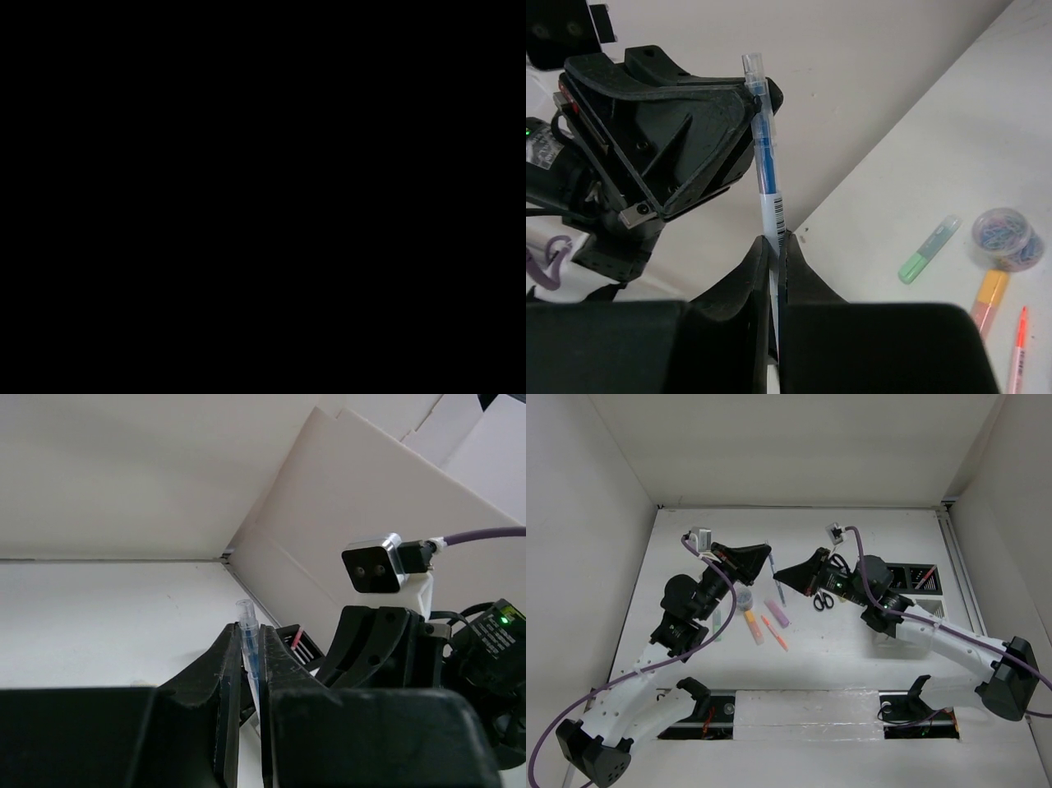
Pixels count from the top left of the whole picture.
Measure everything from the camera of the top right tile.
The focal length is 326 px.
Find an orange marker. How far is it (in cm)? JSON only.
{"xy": [987, 297], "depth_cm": 37.1}
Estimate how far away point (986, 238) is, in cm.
37.6
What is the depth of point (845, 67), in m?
0.659
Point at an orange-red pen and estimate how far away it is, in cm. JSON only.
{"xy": [1018, 345], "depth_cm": 33.7}
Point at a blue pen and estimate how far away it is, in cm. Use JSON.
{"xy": [766, 164], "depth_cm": 13.2}
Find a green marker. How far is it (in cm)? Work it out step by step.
Position in the image: (928, 249)
Endpoints: (900, 280), (957, 218)
Size in the image = √((957 - 900)² + (280 - 218)²) = 84 px
Real size ≈ 12.1 cm
Depth = focal length · real size / size in the image = 326 · 12.1 / 84 = 47.0 cm
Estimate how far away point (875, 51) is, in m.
0.657
